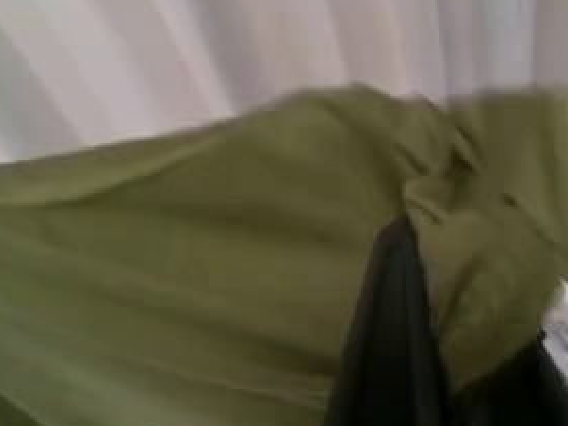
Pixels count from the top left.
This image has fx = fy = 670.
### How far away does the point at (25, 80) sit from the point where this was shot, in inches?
49.9 inches.

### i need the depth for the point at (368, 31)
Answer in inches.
50.7 inches.

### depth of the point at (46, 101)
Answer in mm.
1311 millimeters.

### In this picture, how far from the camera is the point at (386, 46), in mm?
1321 millimeters.

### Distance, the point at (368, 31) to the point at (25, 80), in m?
0.635 meters.

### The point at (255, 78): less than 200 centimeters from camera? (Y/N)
Y.

